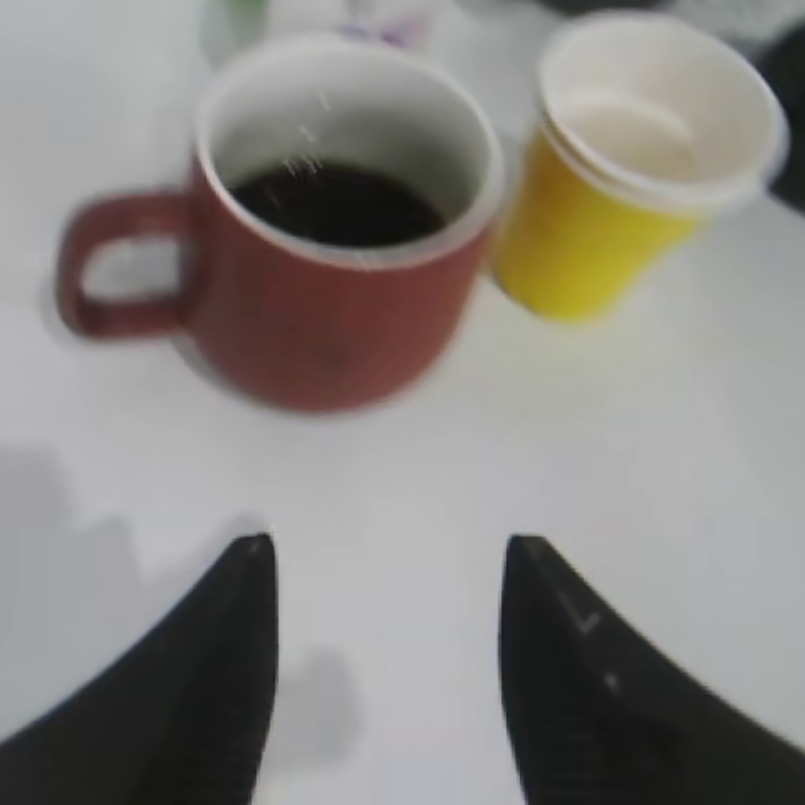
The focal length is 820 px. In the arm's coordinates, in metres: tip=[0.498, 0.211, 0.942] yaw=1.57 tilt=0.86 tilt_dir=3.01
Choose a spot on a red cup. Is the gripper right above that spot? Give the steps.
Red cup: at (306, 252)
Spot straight below the gripper: (312, 690)
Error right in the image ≈ -0.013 m
Error up in the image ≈ 0.080 m
Image right, in the arm's axes = (cos(yaw), sin(yaw)) = (cos(1.57), sin(1.57)) = (0.001, 1.000)
Image up, in the arm's axes = (-sin(yaw), cos(yaw)) = (-1.000, 0.001)
Move = error right × image right + error up × image up = -0.013 × (0.001, 1.000) + 0.080 × (-1.000, 0.001) = (-0.080, -0.013) m
Target = tip + move = (0.498, 0.211) + (-0.080, -0.013) = (0.418, 0.198) m
Distance to move = √((-0.080)² + (-0.013)²) = 0.081 m
Lined up (within 0.02 m)? 0.081 ≥ 0.02, so no
